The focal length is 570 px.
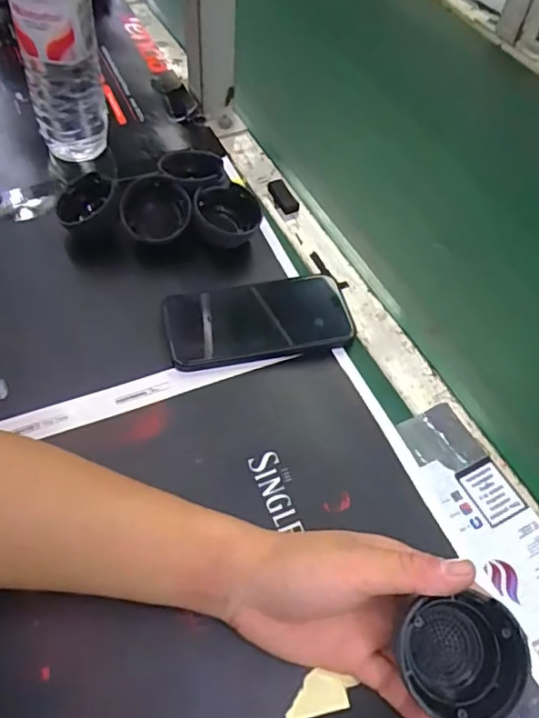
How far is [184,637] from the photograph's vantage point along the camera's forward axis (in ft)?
1.092

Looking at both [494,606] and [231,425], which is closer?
[494,606]

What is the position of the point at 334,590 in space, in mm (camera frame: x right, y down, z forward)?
(33, 116, 292)

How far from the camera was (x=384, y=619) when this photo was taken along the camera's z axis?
32.6cm

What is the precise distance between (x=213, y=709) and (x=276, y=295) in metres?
0.296

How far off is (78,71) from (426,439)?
0.437 m

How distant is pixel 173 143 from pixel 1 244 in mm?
215

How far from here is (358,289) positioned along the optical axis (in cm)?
50.2

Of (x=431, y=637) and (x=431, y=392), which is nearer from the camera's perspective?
(x=431, y=637)

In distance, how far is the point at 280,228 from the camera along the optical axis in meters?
0.529

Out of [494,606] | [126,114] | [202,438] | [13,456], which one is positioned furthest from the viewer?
[126,114]

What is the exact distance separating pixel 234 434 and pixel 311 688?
0.530 ft

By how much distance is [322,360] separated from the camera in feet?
1.502

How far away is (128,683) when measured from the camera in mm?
319

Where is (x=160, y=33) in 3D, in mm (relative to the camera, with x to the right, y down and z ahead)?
(-151, -452, 775)

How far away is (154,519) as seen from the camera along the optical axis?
322 millimetres

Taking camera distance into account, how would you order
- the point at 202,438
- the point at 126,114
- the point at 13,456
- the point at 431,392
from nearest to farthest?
1. the point at 13,456
2. the point at 202,438
3. the point at 431,392
4. the point at 126,114

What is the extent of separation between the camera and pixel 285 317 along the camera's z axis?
0.463 metres

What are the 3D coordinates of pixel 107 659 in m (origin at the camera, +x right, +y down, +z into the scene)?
(-0.092, 0.170, 0.325)

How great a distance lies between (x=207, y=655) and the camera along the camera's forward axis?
328 mm

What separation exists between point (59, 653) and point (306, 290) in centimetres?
31.2

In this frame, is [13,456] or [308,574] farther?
[13,456]

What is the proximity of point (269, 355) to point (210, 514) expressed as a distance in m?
0.150
